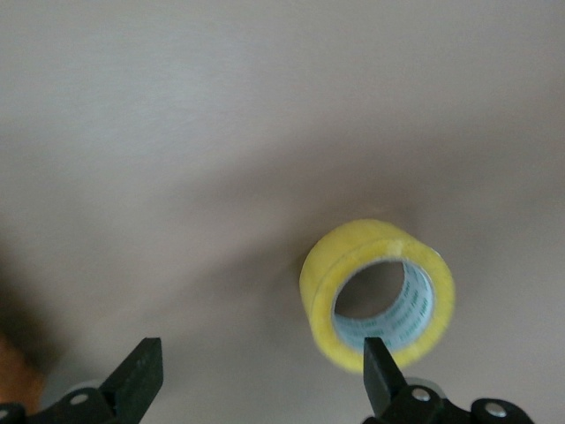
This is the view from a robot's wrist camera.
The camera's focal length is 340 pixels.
Depth aside, aligning with the tape near (x=353, y=256) needs a move of 0.057 m to the right and 0.028 m up.
For the fingertips to be even with the tape near (x=353, y=256), the arm must advance 0.071 m.
